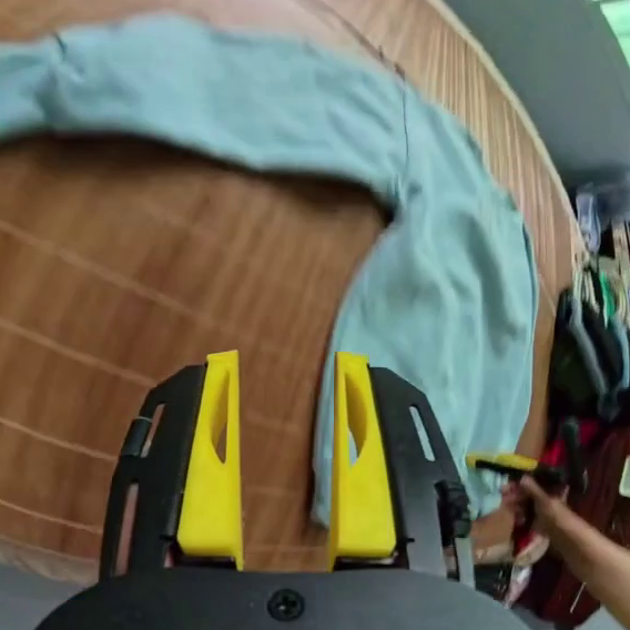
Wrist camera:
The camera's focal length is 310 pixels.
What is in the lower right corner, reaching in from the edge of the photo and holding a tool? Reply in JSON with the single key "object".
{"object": "a person's hand and forearm"}
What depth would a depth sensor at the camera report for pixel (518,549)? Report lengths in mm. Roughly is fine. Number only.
824
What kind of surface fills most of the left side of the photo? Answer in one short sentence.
It is a brown surface with a wood-grain look.
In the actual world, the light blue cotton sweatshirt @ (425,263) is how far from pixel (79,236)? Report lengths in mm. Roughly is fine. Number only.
418
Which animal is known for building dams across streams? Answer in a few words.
The beaver
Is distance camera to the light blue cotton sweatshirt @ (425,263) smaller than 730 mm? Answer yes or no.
Yes
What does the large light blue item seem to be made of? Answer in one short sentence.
It seems to be made of soft fabric.
